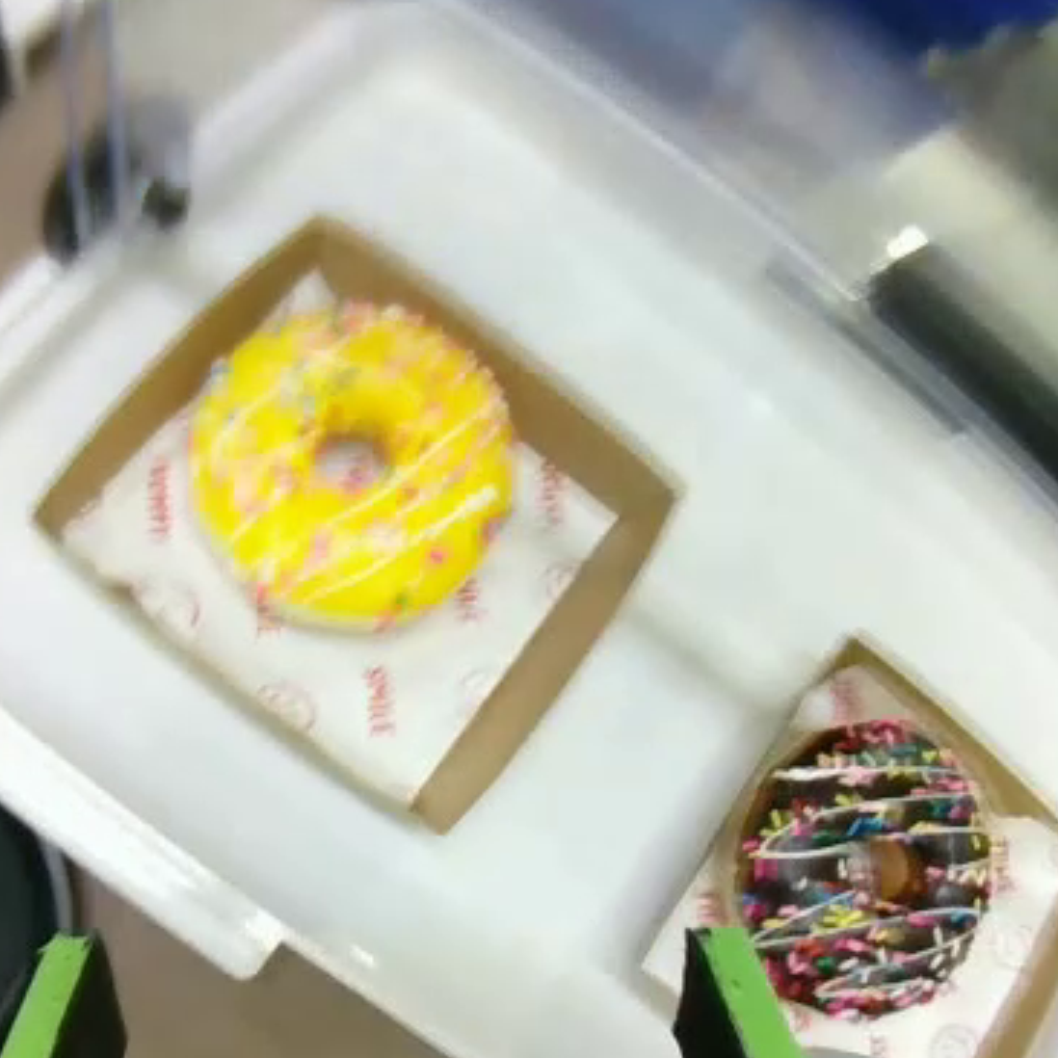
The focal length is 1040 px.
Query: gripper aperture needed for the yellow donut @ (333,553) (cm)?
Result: Approximately 8.9 centimeters.
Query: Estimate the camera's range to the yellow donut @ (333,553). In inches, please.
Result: 10.8 inches from the camera.
